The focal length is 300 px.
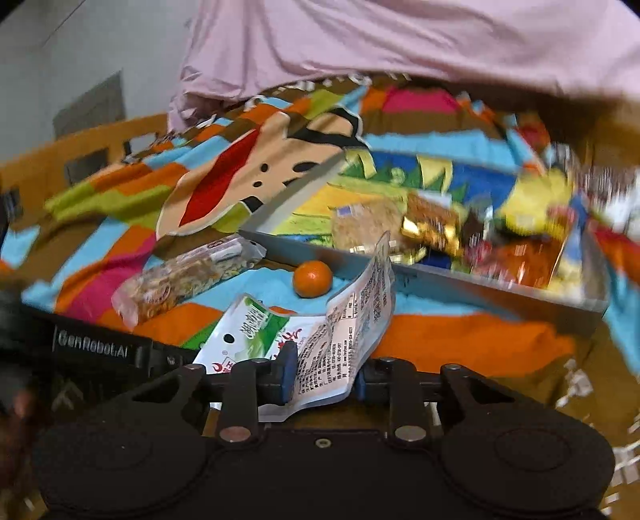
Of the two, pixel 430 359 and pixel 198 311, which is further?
pixel 198 311

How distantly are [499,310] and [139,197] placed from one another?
42.3 centimetres

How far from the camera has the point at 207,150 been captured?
0.441 m

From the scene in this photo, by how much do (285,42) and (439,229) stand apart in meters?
0.721

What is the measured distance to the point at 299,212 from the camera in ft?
1.238

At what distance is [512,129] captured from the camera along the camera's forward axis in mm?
413

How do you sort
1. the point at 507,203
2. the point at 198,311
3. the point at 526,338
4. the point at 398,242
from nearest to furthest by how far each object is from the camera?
the point at 526,338, the point at 198,311, the point at 398,242, the point at 507,203

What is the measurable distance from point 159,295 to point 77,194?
0.997 feet

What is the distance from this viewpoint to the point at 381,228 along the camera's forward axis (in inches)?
11.04

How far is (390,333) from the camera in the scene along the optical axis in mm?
198

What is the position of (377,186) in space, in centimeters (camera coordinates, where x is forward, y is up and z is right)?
(40.1, 12.5, 7.5)

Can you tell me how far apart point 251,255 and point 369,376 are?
8.51 inches

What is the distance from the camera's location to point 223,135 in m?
0.467

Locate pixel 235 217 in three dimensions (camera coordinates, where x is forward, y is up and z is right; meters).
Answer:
(0.352, 0.071, -0.109)

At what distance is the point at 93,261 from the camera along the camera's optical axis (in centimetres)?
26.7

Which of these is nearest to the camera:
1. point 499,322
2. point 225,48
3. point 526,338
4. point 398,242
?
point 526,338

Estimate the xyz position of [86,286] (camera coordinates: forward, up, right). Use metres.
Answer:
(0.228, -0.011, -0.236)

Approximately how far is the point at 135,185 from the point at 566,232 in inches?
20.90

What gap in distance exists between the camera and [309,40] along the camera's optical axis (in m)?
0.593

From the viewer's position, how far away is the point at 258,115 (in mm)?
506

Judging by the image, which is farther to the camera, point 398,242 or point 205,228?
point 205,228

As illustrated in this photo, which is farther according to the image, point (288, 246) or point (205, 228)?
point (205, 228)

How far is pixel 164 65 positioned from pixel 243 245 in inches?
49.87
